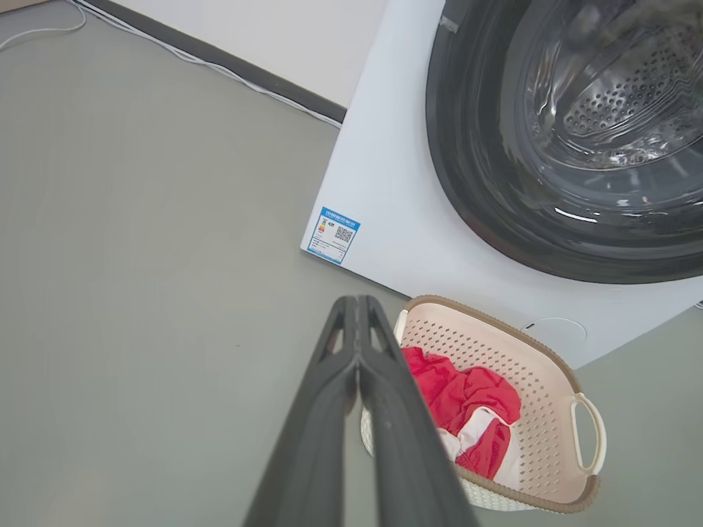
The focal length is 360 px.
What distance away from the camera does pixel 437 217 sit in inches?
21.62

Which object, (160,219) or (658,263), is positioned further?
(160,219)

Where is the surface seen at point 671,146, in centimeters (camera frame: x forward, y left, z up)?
(42.6, -39.9, 14.7)

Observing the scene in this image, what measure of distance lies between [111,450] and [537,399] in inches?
23.10

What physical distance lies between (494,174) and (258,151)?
0.581m

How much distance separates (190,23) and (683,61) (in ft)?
3.561

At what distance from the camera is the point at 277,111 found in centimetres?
98.5

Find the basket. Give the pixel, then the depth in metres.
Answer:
(547, 410), 0.549 metres

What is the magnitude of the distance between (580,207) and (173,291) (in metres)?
0.600

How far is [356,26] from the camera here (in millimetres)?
818

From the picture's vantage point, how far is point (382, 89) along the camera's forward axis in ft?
1.451

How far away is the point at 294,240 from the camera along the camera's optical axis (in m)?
0.719

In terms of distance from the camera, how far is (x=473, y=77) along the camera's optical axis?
0.390 m

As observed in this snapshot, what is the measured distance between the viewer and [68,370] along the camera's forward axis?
1.492 ft

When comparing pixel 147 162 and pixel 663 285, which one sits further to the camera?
pixel 147 162

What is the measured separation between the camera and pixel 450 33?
1.163 feet

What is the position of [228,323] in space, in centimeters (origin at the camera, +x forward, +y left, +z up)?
(56.9, 19.0, -9.2)

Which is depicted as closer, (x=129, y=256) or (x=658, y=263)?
(x=658, y=263)
